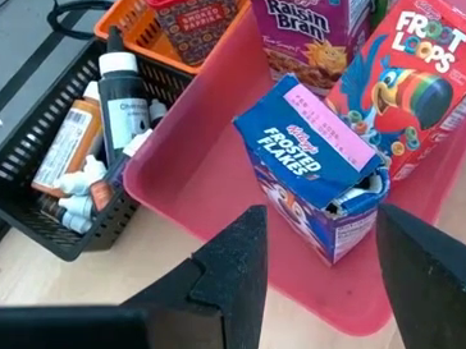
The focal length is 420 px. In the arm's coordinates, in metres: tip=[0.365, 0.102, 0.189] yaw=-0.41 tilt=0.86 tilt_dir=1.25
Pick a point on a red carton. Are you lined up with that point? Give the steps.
Red carton: pixel (420, 74)
Spot straight below the gripper: (327, 311)
Offset right in the picture: about 0.065 m
Offset up in the picture: about 0.125 m
Picture right, in the arm's axes = (cos(yaw), sin(yaw)) = (cos(-0.41), sin(-0.41)) = (0.917, -0.399)
Picture up, in the arm's axes = (-sin(yaw), cos(yaw)) = (0.399, 0.917)
Move = offset right * picture right + offset up * picture up = 0.065 * (0.917, -0.399) + 0.125 * (0.399, 0.917) = (0.109, 0.089) m
New position = tip + move = (0.365, 0.102) + (0.109, 0.089) = (0.474, 0.191) m
Distance to move = sqrt(0.109^2 + 0.089^2) = 0.141 m
Lined up (within 0.02 m)? 0.141 >= 0.02, so no
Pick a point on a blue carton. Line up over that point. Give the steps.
Blue carton: pixel (309, 168)
Spot straight below the gripper: (327, 311)
Offset right in the picture: about -0.005 m
Offset up in the picture: about 0.049 m
Picture right, in the arm's axes = (cos(yaw), sin(yaw)) = (cos(-0.41), sin(-0.41)) = (0.917, -0.399)
Picture up, in the arm's axes = (-sin(yaw), cos(yaw)) = (0.399, 0.917)
Move = offset right * picture right + offset up * picture up = -0.005 * (0.917, -0.399) + 0.049 * (0.399, 0.917) = (0.015, 0.047) m
New position = tip + move = (0.365, 0.102) + (0.015, 0.047) = (0.380, 0.149) m
Distance to move = sqrt(0.015^2 + 0.047^2) = 0.049 m
Lined up before the move (within 0.02 m)? 0.049 >= 0.02, so no
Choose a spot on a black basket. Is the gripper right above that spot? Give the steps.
Black basket: pixel (19, 159)
Spot straight below the gripper: (327, 311)
Offset right in the picture: about -0.232 m
Offset up in the picture: about 0.109 m
Picture right, in the arm's axes = (cos(yaw), sin(yaw)) = (cos(-0.41), sin(-0.41)) = (0.917, -0.399)
Picture up, in the arm's axes = (-sin(yaw), cos(yaw)) = (0.399, 0.917)
Move = offset right * picture right + offset up * picture up = -0.232 * (0.917, -0.399) + 0.109 * (0.399, 0.917) = (-0.169, 0.193) m
New position = tip + move = (0.365, 0.102) + (-0.169, 0.193) = (0.196, 0.295) m
Distance to move = sqrt((-0.169)^2 + 0.193^2) = 0.257 m
Lined up (within 0.02 m)? 0.257 >= 0.02, so no
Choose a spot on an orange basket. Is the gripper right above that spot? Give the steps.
Orange basket: pixel (136, 19)
Spot straight below the gripper: (327, 311)
Offset right in the picture: about -0.156 m
Offset up in the picture: about 0.241 m
Picture right, in the arm's axes = (cos(yaw), sin(yaw)) = (cos(-0.41), sin(-0.41)) = (0.917, -0.399)
Picture up, in the arm's axes = (-sin(yaw), cos(yaw)) = (0.399, 0.917)
Move = offset right * picture right + offset up * picture up = -0.156 * (0.917, -0.399) + 0.241 * (0.399, 0.917) = (-0.047, 0.283) m
New position = tip + move = (0.365, 0.102) + (-0.047, 0.283) = (0.318, 0.385) m
Distance to move = sqrt((-0.047)^2 + 0.283^2) = 0.287 m
Lined up (within 0.02 m)? 0.287 >= 0.02, so no
